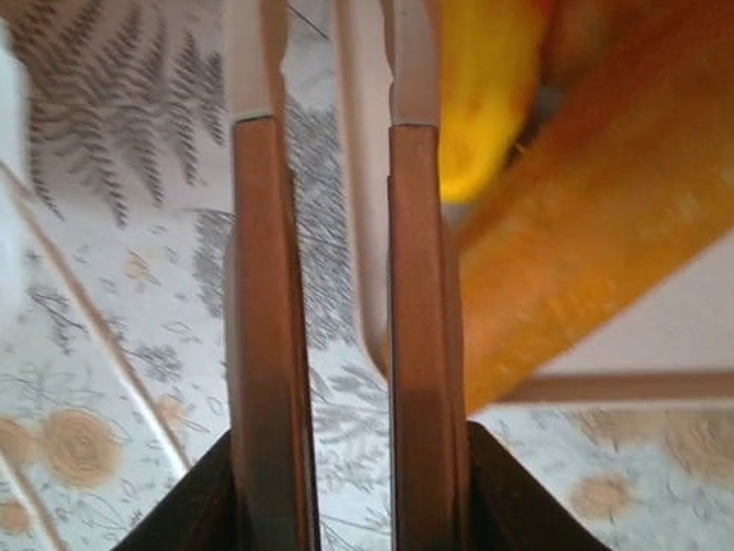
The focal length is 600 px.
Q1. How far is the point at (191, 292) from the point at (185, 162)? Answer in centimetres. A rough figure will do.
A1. Approximately 6 cm.

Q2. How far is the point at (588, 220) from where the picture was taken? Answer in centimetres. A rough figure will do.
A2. Approximately 17 cm.

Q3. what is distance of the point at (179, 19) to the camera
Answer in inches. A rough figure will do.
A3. Approximately 9 in.

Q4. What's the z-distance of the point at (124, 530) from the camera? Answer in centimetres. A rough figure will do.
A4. Approximately 28 cm.

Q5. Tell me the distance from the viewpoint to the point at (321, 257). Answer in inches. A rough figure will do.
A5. Approximately 10 in.

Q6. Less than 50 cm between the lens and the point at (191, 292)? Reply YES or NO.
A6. YES.

